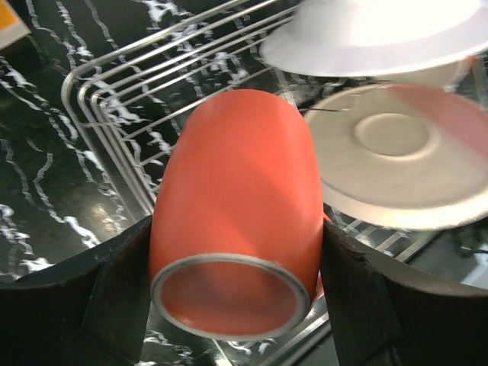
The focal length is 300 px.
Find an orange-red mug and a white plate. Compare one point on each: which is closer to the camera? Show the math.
Orange-red mug: pixel (236, 234), depth ≈ 9.4 cm
White plate: pixel (402, 156), depth ≈ 27.7 cm
Depths: 9.4 < 27.7
Answer: orange-red mug
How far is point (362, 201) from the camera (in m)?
0.25
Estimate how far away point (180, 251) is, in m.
0.09
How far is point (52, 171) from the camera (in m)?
0.30
